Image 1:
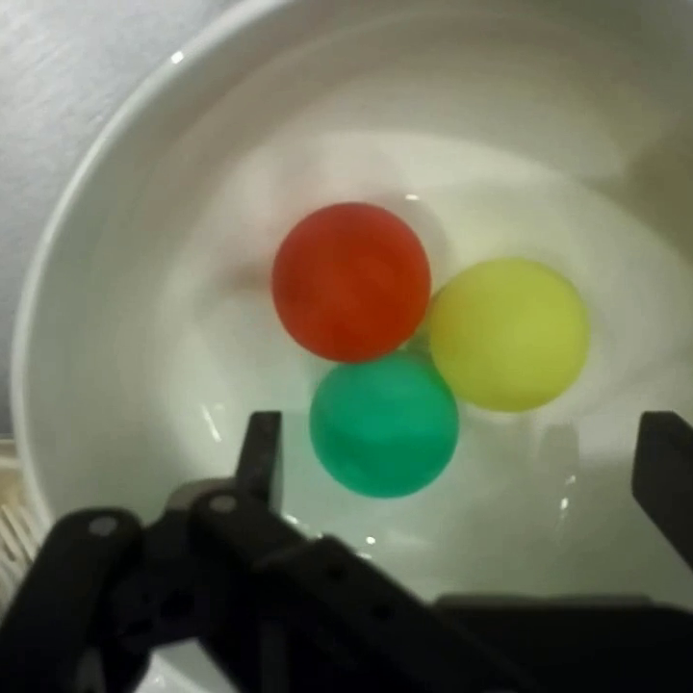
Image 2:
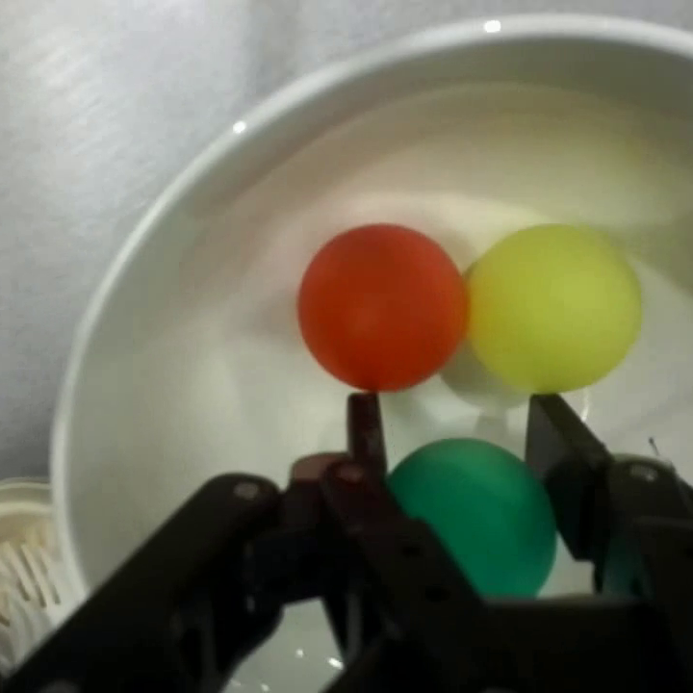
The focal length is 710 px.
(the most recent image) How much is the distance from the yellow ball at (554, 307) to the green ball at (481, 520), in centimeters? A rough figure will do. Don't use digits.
Five centimetres
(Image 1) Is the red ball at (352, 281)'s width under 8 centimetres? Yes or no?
Yes
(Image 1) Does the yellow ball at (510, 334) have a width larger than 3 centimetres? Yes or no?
Yes
